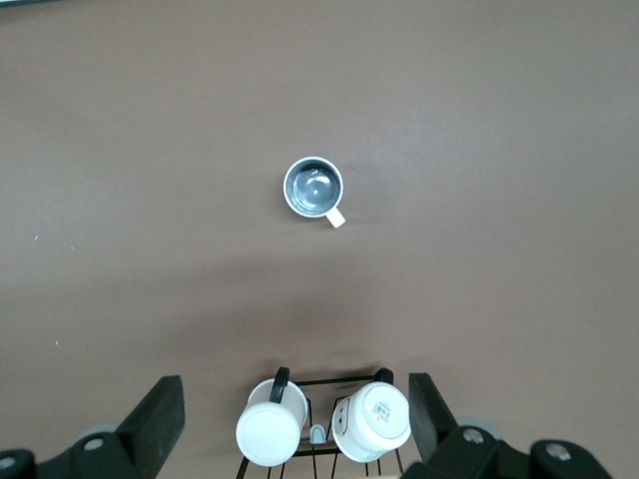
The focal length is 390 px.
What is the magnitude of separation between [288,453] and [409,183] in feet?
1.43

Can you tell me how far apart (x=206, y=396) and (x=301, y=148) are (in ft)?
1.49

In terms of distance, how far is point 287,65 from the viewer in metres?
0.61

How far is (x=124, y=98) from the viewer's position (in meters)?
0.62

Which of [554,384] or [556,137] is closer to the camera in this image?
[556,137]

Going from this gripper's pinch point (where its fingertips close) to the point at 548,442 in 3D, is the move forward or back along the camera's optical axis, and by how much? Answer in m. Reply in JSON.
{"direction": "back", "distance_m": 0.065}

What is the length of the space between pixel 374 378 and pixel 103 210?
0.52 meters

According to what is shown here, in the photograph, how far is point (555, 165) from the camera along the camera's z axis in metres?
0.61

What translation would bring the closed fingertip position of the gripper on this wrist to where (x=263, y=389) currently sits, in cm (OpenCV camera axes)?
(-7.8, 16.5, 41.9)

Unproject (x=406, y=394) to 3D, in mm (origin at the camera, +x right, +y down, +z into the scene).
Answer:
(144, 262, 656)

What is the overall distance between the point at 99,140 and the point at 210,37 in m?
0.25

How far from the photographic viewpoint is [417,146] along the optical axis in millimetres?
614

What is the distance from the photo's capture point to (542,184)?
0.61 m

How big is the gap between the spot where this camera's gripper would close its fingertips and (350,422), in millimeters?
409

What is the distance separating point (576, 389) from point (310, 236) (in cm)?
51.8

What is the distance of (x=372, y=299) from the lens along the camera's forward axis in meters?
0.64

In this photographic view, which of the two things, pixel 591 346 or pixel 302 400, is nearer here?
pixel 302 400

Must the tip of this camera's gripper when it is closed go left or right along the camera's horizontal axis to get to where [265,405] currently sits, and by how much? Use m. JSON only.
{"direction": "left", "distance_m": 0.066}

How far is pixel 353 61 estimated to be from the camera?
60.4cm

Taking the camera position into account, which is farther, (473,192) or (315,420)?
(315,420)

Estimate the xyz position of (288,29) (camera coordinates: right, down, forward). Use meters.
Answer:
(-0.053, -0.332, 0.602)

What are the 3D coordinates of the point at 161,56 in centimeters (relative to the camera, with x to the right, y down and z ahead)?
(-25.7, -29.5, 61.2)

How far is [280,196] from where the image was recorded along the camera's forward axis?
630 mm

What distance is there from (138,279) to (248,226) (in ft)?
0.69

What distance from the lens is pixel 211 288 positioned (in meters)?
0.65
